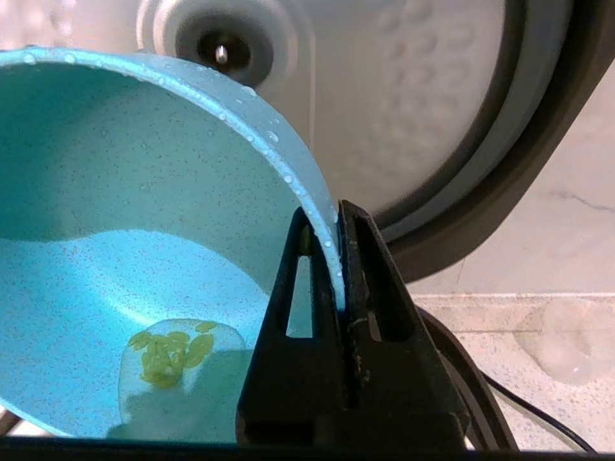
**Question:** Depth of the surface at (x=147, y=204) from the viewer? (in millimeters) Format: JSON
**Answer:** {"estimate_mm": 170}

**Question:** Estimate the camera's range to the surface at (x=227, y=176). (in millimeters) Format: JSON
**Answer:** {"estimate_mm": 156}

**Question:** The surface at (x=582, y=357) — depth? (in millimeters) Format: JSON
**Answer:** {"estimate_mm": 404}

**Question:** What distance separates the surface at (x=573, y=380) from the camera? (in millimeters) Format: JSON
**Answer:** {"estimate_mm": 406}

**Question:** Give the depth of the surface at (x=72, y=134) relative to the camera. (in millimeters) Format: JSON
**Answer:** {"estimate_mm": 143}

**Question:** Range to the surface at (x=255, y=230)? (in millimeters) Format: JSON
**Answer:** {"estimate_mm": 168}

